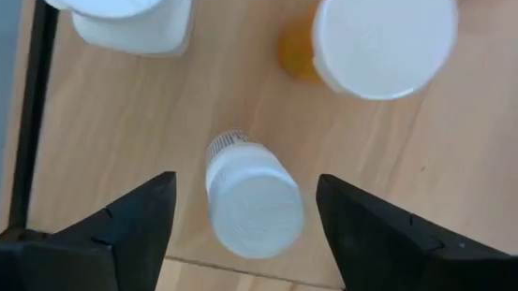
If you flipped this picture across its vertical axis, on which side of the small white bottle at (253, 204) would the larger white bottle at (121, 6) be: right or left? Right
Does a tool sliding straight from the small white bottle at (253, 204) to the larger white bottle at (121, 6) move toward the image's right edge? No
